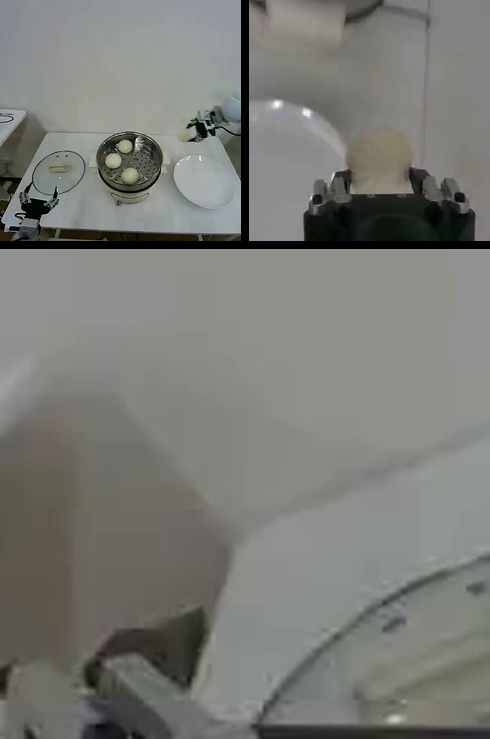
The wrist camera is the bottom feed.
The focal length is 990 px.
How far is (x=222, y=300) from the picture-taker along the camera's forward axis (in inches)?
29.44

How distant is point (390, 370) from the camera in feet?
2.443

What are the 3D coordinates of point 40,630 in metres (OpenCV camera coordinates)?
(-0.183, 0.121, 0.944)

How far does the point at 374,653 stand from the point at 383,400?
0.255m

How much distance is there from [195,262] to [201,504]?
21.0 centimetres

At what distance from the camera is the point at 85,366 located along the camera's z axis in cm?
80.0

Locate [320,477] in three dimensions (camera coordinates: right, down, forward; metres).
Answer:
(0.064, -0.015, 0.803)

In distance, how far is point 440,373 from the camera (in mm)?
737

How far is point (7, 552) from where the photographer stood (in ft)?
2.969

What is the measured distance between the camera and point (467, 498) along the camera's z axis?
686 millimetres

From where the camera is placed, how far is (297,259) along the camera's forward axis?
2.354ft

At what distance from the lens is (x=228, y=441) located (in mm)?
806

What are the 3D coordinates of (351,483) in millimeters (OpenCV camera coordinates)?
(88, -10, 797)

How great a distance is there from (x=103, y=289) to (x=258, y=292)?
4.79 inches

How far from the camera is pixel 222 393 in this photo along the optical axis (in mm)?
786
